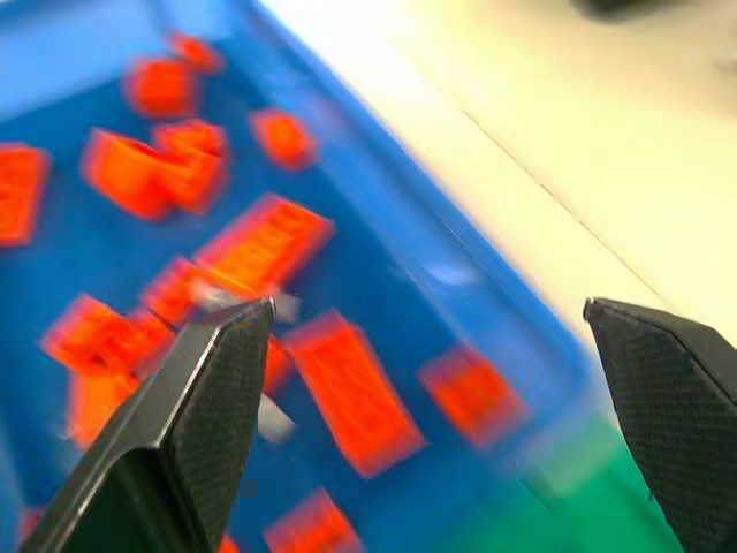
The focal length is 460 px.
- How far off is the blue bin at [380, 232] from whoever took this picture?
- 216 millimetres.
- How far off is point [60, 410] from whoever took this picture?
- 184 millimetres.
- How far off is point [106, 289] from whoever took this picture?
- 211 millimetres.
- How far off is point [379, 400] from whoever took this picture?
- 174 millimetres.
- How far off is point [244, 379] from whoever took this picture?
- 82 millimetres.
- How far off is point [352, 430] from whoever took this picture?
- 169 millimetres.
